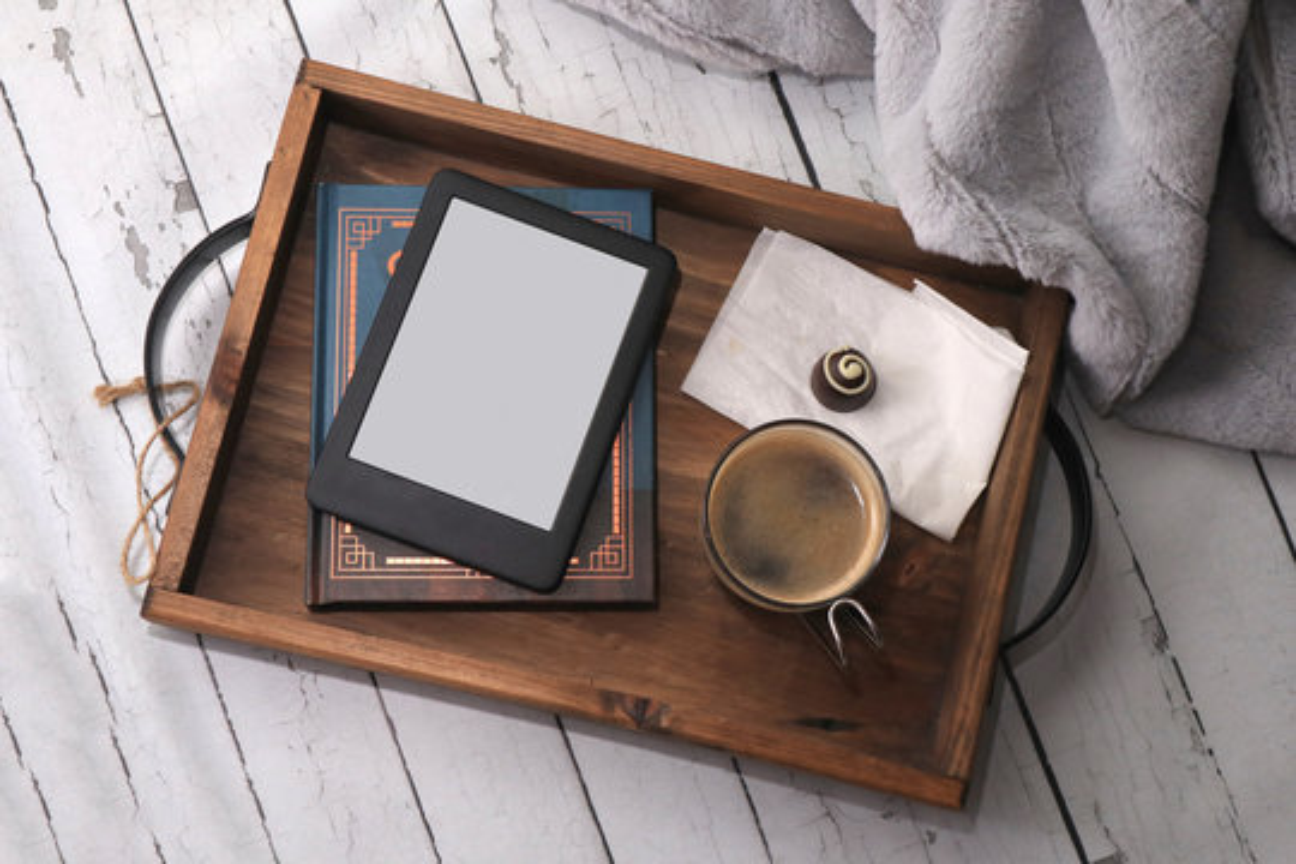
Q1. Tell me how far into the scene the white napkin at pixel x=903, y=351 sits, measured from the camera. Answer in centimeters.
A1. 80.5 centimeters

Q2. How much is the distance from the white napkin at pixel x=903, y=351 to the wooden tray at pixel x=697, y=618, in centimeters?
A2. 16.0 centimeters

Q3. Checking: how far is the wooden tray at pixel x=697, y=618 from my camera right now, in centimeters?
A3. 78.3 centimeters

Q4. Estimate depth: the hardcover book. Answer in centimeters.
A4. 78.5 centimeters

Q5. What's the depth to point x=351, y=387, in centimeters?
A5. 76.7 centimeters

Q6. How far away does point x=190, y=49 sit from the point where this was shot, in centimeters?
A6. 90.3 centimeters

Q7. Between point x=241, y=380 and point x=1225, y=570, which is further from where the shot was taken?
A7. point x=1225, y=570

Q8. Now find how far the hardcover book at pixel x=337, y=346 is from point x=1225, y=570. Answer in centimeters.
A8. 47.0 centimeters

